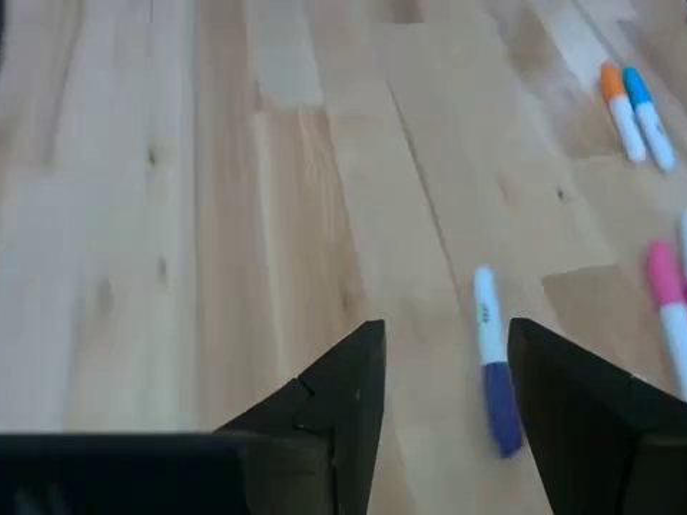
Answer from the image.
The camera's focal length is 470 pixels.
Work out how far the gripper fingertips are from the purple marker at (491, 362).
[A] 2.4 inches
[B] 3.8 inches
[B]
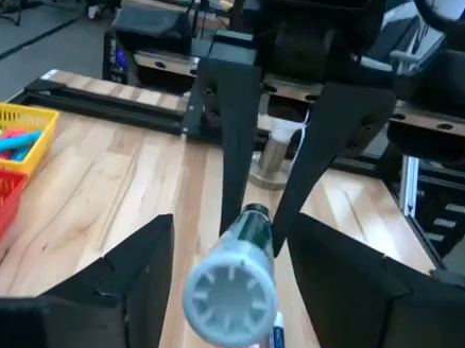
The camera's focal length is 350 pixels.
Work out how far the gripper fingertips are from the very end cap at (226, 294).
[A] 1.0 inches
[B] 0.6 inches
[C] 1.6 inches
[C]
